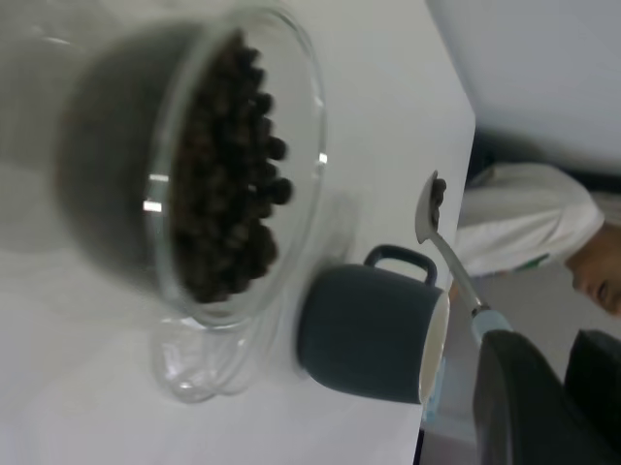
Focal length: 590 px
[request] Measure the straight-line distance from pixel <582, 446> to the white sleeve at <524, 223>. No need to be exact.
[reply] 1.08 m
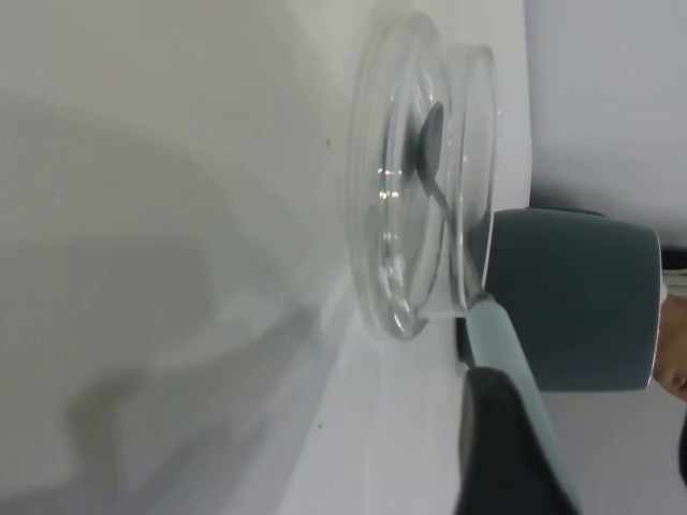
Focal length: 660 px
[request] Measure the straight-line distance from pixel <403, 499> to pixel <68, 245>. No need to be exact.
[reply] 0.19 m
